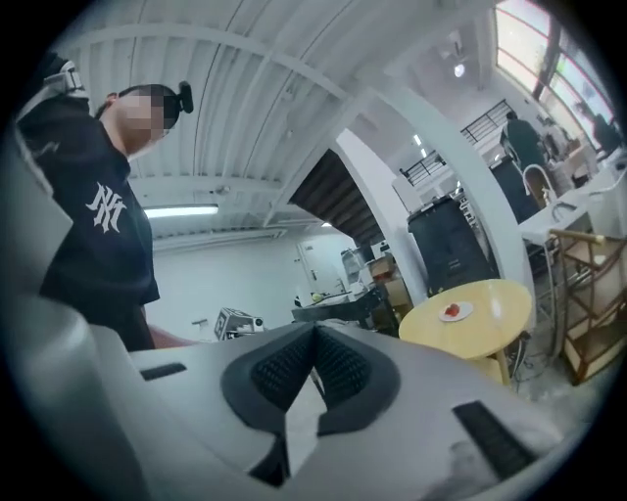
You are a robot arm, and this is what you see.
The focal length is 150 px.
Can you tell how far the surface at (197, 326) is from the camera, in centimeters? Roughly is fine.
~211 centimeters
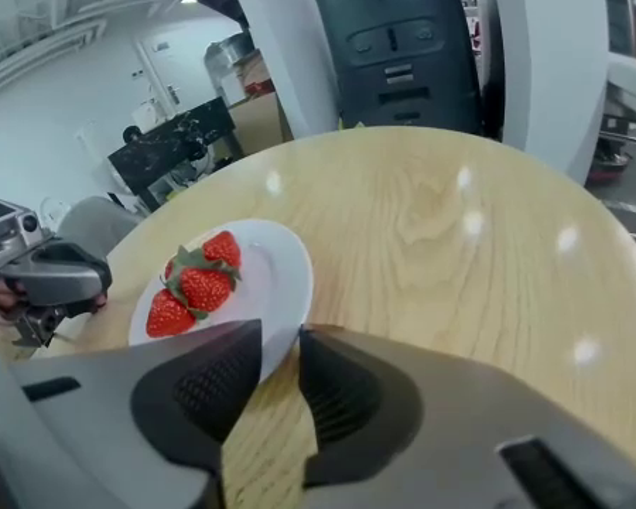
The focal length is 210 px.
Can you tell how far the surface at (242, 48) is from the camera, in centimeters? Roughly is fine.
~120 centimeters
